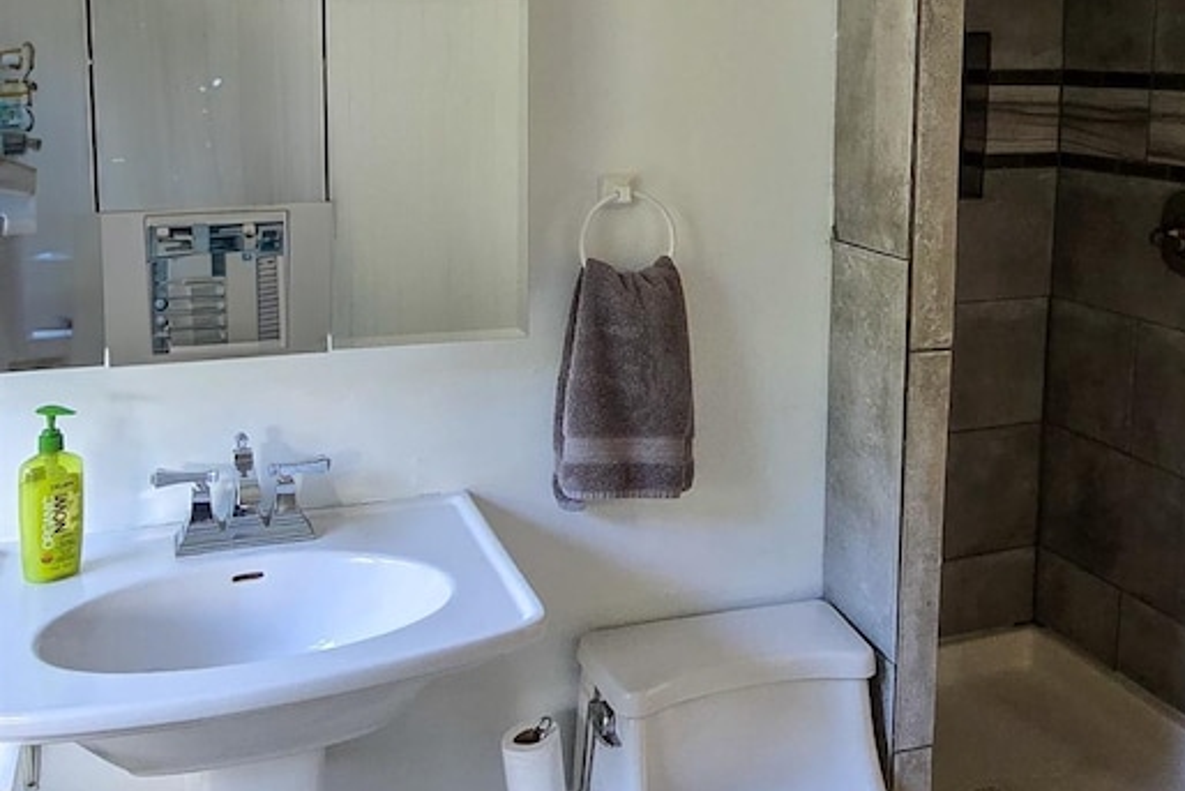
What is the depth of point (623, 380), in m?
1.917
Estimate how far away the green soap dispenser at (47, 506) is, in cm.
159.0
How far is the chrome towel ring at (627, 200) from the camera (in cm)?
195.6
